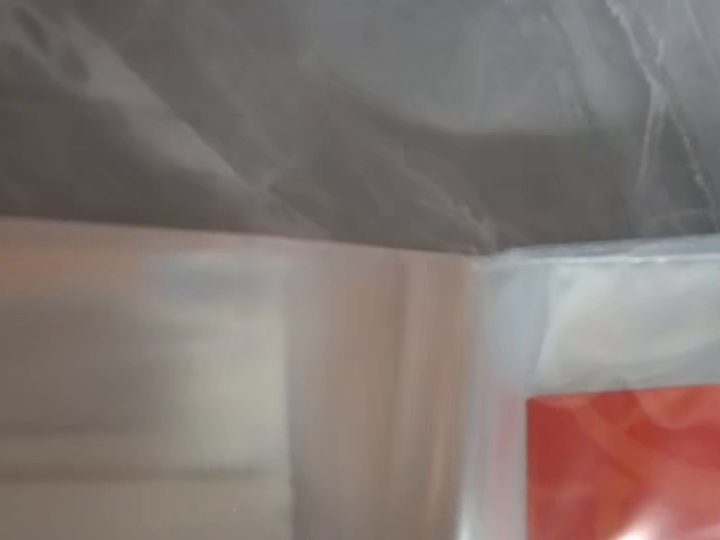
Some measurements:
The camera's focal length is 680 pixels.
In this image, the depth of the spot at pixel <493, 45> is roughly 10.2 cm.
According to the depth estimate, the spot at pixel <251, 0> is 9.2 cm from the camera.
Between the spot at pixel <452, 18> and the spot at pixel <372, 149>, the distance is 2.2 cm.
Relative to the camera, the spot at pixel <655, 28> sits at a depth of 11.2 cm.
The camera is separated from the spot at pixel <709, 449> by 8.7 cm.
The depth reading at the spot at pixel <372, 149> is 9.5 cm.
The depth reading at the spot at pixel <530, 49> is 10.4 cm.
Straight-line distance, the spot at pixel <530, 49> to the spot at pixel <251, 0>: 3.9 cm.
